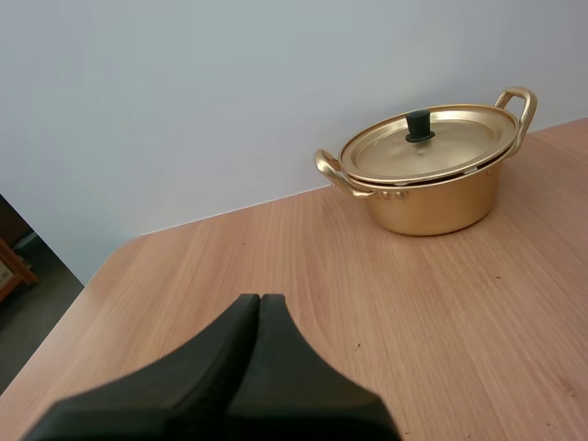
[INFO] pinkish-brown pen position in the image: can't see any pinkish-brown pen
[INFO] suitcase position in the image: not in the image
